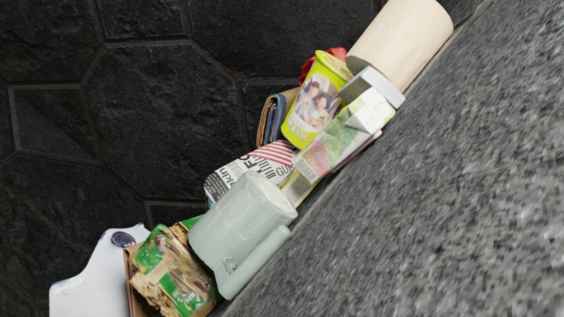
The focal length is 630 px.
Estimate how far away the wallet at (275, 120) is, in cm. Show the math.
Opposite edges: (300, 86), (257, 147)
Real span ≈ 11.3 cm
Apparent span = √((300 - 257)² + (147 - 86)²) = 75 px
Depth = focal length · real span / apparent span = 630 · 11.3 / 75 = 94.9 cm
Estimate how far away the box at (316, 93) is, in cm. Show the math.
Opposite edges: (337, 57), (295, 146)
Real span ≈ 16.4 cm
Apparent span = √((337 - 295)² + (146 - 57)²) = 98 px
Depth = focal length · real span / apparent span = 630 · 16.4 / 98 = 105.4 cm
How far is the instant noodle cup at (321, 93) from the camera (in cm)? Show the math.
Opposite edges: (337, 58), (296, 147)
Real span ≈ 13.8 cm
Apparent span = √((337 - 296)² + (147 - 58)²) = 98 px
Depth = focal length · real span / apparent span = 630 · 13.8 / 98 = 88.7 cm
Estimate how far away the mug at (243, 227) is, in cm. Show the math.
Opposite edges: (282, 191), (207, 267)
Real span ≈ 12.0 cm
Apparent span = √((282 - 207)² + (267 - 191)²) = 107 px
Depth = focal length · real span / apparent span = 630 · 12.0 / 107 = 70.7 cm
